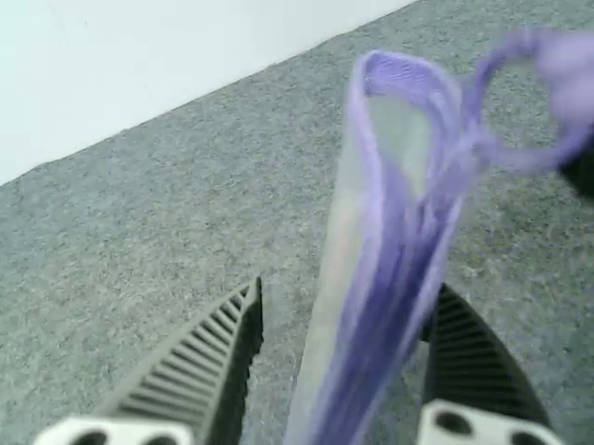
Of the point at x=42, y=138 and the point at x=108, y=241, the camera is closer to the point at x=108, y=241.
Of the point at x=487, y=158 and the point at x=88, y=423, the camera is closer to the point at x=88, y=423.
In camera coordinates, the point at x=101, y=364 has a depth of 11.9in.
The point at x=574, y=364 lies at roughly 10.7in from the camera.
Looking through the camera, the point at x=538, y=319 is about 11.4in away.
